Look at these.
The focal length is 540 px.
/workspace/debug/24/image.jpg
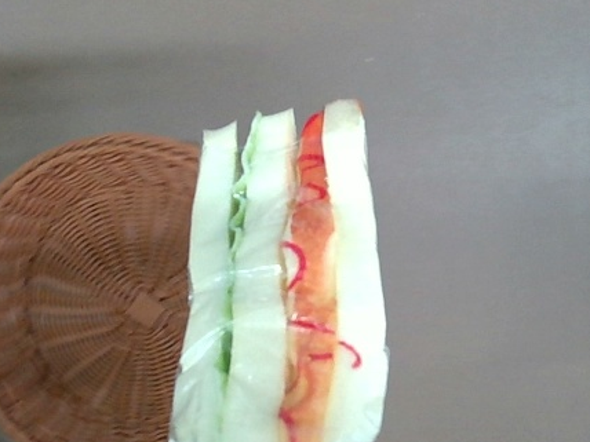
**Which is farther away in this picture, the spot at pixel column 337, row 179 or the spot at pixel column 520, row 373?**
spot at pixel column 520, row 373

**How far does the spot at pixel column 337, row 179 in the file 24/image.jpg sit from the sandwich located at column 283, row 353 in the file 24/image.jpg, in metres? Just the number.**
0.046

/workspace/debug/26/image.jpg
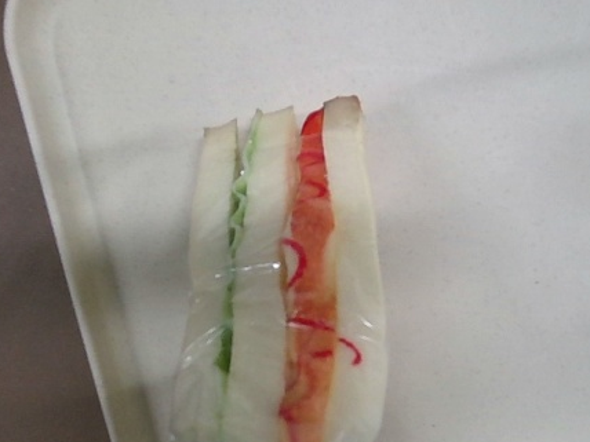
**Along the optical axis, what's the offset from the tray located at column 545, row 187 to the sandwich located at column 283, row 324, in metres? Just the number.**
-0.075

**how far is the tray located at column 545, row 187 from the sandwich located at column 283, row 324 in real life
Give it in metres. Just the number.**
0.123

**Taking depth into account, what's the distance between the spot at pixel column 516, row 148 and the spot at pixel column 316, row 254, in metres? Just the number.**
0.103

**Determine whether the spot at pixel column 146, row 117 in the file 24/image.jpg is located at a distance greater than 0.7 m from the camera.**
Nope.

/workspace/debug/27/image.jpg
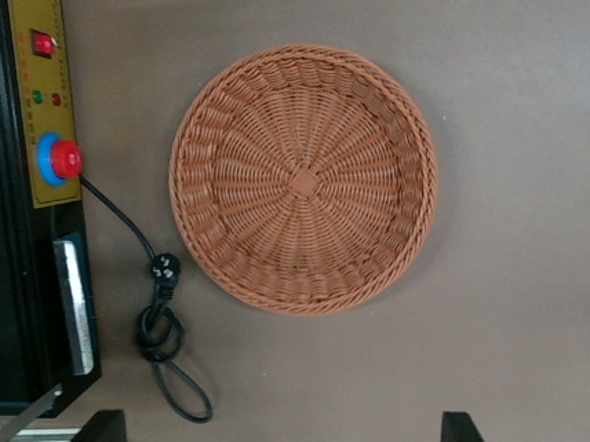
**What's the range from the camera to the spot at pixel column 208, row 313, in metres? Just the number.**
0.675

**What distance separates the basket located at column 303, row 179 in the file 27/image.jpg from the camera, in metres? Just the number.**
0.619

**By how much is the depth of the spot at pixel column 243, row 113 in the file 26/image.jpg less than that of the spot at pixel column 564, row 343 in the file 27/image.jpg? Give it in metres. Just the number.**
0.440

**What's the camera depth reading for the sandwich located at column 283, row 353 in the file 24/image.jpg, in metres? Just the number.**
0.106

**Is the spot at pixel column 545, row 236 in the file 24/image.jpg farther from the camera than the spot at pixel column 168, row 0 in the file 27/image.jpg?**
Nope.

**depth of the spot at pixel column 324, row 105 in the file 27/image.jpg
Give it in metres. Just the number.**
0.606

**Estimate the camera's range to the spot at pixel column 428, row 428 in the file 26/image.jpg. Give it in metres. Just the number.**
0.197

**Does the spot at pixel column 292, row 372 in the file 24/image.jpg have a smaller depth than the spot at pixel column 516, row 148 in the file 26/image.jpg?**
Yep.

